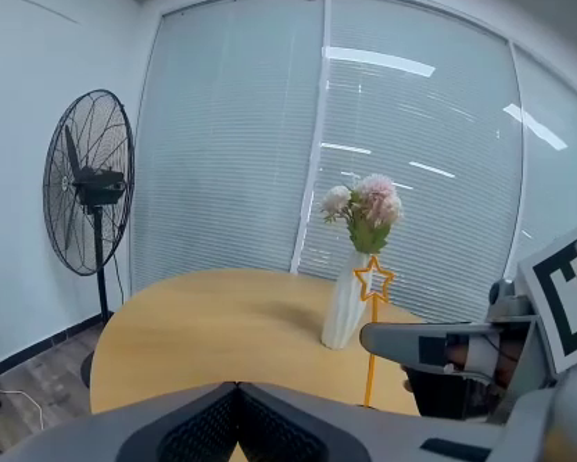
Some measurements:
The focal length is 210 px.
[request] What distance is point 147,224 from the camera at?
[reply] approx. 1.158 m
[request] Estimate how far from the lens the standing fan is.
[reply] approx. 0.645 m
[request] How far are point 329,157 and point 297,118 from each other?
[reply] approx. 0.245 m
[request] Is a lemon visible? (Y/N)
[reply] N
